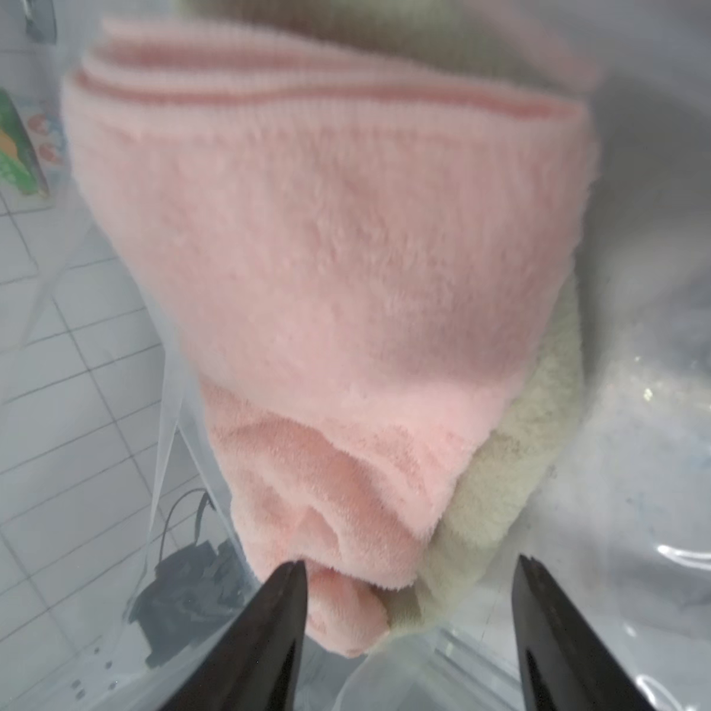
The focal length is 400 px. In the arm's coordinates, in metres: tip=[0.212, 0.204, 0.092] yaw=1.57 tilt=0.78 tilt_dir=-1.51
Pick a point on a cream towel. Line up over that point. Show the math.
Cream towel: pixel (524, 455)
Going straight down, the gripper lands at: (529, 465)
Offset right in the image ~ -0.002 m
Offset up in the image ~ 0.003 m
Image right, in the arm's axes = (cos(yaw), sin(yaw)) = (cos(1.57), sin(1.57)) = (0.001, 1.000)
Image up, in the arm's axes = (-sin(yaw), cos(yaw)) = (-1.000, 0.001)
Move = offset right * image right + offset up * image up = -0.002 * (0.001, 1.000) + 0.003 * (-1.000, 0.001) = (-0.003, -0.002) m
Target = tip + move = (0.212, 0.204) + (-0.003, -0.002) = (0.209, 0.202) m
Length of the move = sqrt((-0.003)**2 + (-0.002)**2) = 0.004 m
Lined up before the move (within 0.02 m)? 0.004 < 0.02, so yes
